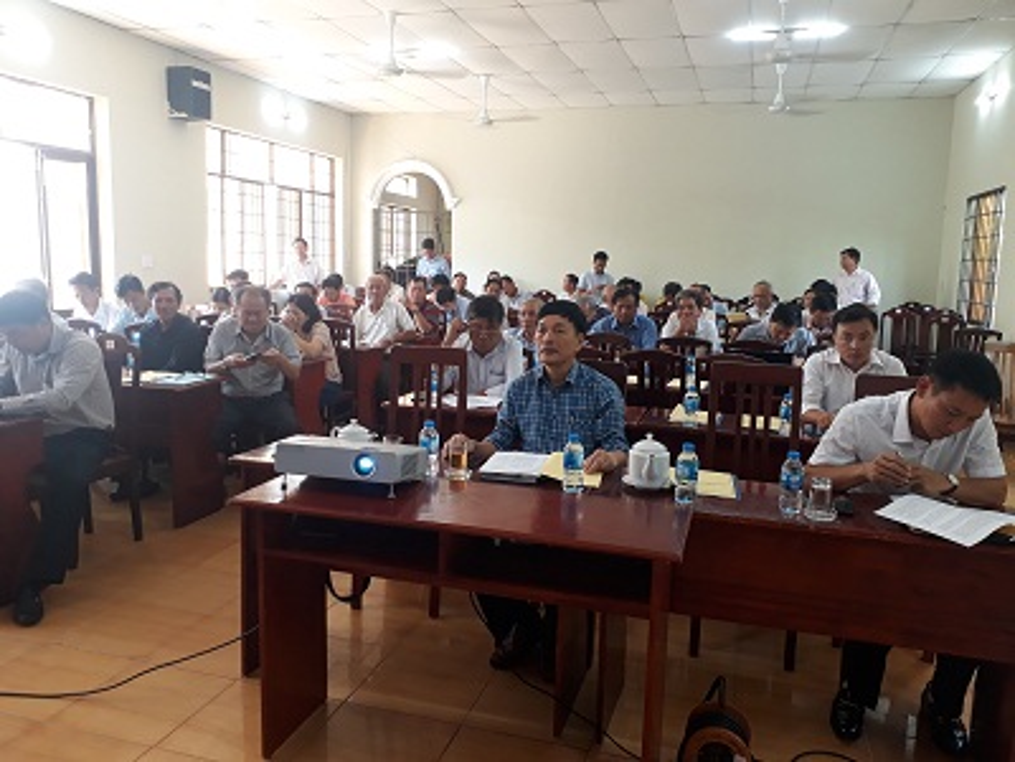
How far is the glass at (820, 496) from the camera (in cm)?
216.5
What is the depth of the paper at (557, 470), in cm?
261.2
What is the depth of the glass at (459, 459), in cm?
248.4
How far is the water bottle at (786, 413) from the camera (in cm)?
327.5
